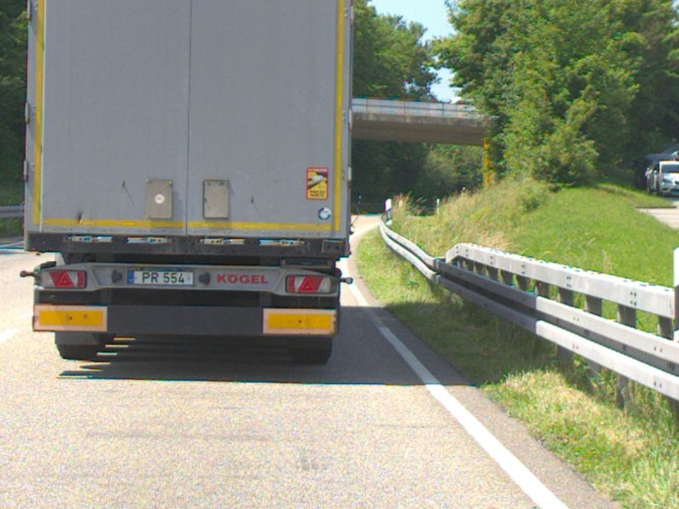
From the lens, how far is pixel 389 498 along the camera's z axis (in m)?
15.8

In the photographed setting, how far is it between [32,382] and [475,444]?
6.10m

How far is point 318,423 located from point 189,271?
18.9 feet

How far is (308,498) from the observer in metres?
15.6

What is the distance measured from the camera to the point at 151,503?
15.2m

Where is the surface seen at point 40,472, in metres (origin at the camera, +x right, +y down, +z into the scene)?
(-1.69, 1.22, 16.86)

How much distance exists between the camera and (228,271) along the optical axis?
2624cm

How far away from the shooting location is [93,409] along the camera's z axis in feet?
70.6

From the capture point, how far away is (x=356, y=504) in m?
15.4

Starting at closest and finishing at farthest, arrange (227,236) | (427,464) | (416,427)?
1. (427,464)
2. (416,427)
3. (227,236)

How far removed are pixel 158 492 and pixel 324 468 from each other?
1.78 metres

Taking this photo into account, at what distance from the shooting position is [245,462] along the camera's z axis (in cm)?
1763

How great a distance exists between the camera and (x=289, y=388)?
24.1m

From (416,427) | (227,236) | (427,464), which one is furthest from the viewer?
(227,236)

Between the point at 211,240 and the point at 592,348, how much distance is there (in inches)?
121

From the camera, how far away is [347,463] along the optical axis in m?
17.7

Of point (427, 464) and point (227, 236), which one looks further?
point (227, 236)

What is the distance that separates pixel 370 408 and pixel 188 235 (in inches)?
77.2

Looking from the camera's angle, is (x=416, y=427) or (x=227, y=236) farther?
(x=227, y=236)

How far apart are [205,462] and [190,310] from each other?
6.38 m

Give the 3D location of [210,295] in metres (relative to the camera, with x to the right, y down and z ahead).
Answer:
(-0.99, 0.31, 23.05)

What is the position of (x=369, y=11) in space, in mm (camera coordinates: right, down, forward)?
(224, -1832, 22726)
